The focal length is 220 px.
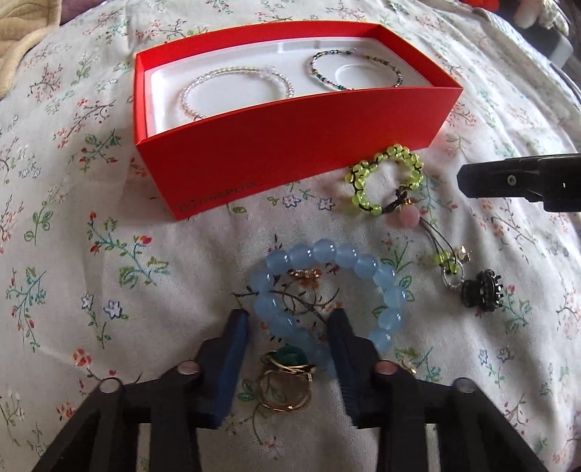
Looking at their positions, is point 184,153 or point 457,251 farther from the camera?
point 457,251

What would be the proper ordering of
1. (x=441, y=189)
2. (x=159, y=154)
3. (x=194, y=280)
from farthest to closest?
(x=441, y=189), (x=194, y=280), (x=159, y=154)

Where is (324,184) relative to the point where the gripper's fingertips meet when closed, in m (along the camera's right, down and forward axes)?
(0.018, -0.068, 0.013)

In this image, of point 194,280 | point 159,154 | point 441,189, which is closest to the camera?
point 159,154

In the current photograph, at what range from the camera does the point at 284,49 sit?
0.14 meters

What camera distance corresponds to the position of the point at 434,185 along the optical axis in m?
0.15

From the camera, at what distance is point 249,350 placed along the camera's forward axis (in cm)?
10.9

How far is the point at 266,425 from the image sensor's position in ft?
0.31

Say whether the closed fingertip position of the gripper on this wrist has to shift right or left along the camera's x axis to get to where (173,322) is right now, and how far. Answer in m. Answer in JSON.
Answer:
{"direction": "left", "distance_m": 0.052}

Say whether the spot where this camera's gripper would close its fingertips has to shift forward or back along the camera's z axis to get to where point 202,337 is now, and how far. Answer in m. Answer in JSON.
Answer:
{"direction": "back", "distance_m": 0.023}

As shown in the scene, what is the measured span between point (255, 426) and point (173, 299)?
0.222 ft

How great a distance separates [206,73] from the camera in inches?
5.03

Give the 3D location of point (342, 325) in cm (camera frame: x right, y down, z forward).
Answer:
(2.0, 3.2, 10.0)

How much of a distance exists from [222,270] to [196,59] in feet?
0.42

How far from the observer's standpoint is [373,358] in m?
0.08

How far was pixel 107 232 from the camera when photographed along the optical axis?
0.369 feet

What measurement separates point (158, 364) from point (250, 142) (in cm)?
10.4

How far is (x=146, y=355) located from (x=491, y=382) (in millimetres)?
182

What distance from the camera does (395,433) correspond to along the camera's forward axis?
4.9cm

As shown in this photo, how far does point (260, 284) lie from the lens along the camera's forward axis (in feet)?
0.39

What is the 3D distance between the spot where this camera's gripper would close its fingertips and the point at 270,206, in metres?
0.06

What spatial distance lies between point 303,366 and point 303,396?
0.045 feet

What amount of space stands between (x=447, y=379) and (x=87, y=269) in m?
0.19

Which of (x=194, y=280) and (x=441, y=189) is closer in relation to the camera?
(x=194, y=280)

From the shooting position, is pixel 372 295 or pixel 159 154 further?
pixel 372 295

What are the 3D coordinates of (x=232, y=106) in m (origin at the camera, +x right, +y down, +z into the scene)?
(-0.029, -0.068, 0.117)

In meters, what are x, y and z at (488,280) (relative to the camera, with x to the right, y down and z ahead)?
(0.111, 0.020, 0.119)
